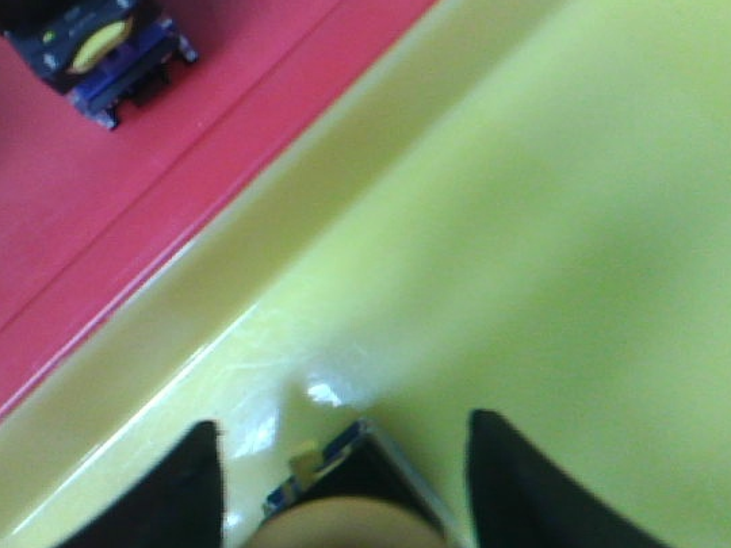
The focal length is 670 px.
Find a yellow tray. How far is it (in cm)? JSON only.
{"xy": [524, 225], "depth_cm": 16.3}
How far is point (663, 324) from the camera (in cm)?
15.8
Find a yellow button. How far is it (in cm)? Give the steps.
Pixel: (111, 35)
Edge pixels: (70, 70), (130, 18)
Span in the image = √((130 − 70)² + (70 − 18)²) = 79 px
Real span ≈ 1.6 cm
Depth = focal length × real span ÷ span in the image = 670 × 1.6 ÷ 79 = 13.6 cm
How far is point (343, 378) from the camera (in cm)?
16.4
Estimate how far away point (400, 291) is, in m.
0.164
